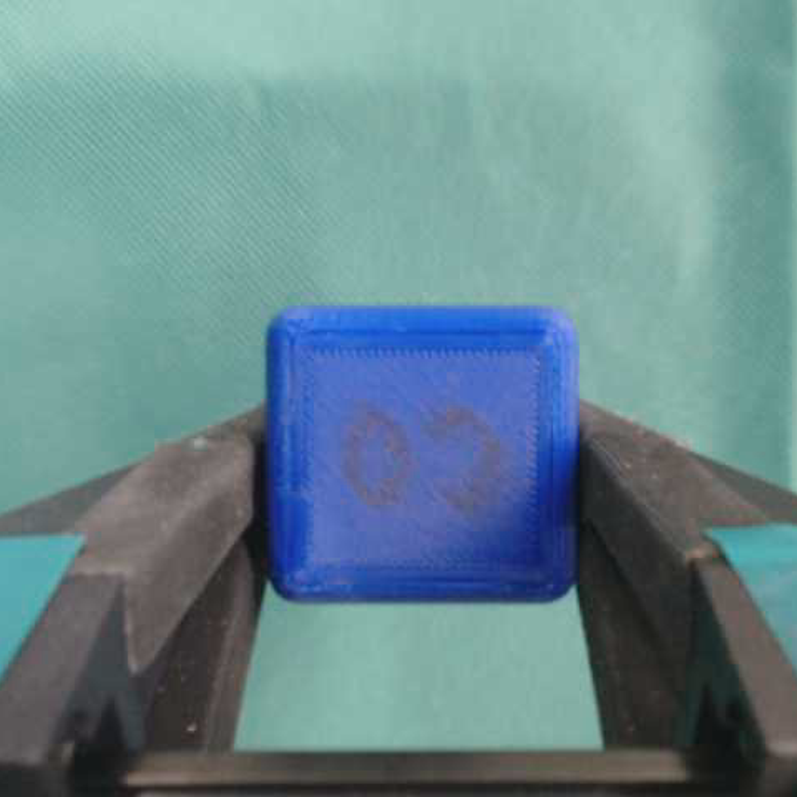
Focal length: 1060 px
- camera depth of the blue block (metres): 0.132
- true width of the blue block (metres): 0.039
